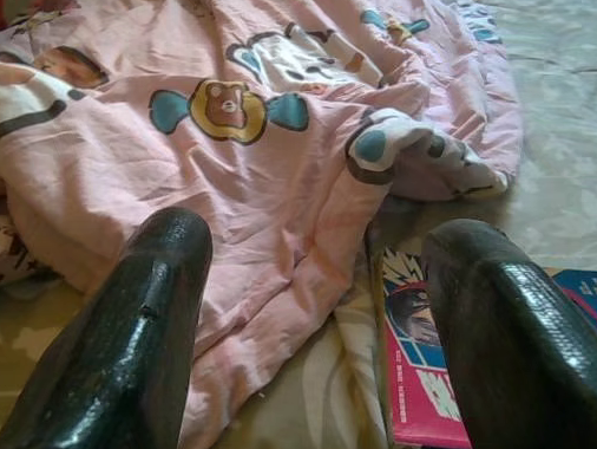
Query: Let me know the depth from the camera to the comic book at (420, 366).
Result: Somewhere near 33.1 centimetres.
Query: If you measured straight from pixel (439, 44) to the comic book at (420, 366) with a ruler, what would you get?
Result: Somewhere around 51.7 centimetres.
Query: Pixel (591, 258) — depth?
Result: It's about 43.9 centimetres away.
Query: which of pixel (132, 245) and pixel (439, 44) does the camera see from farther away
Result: That's pixel (439, 44).
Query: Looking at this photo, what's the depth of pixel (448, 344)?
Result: Close to 9.3 centimetres.
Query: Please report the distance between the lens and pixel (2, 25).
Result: The depth is 73.8 centimetres.
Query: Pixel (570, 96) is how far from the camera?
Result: Looks like 65.2 centimetres.
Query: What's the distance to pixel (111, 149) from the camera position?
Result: It's 35.6 centimetres away.
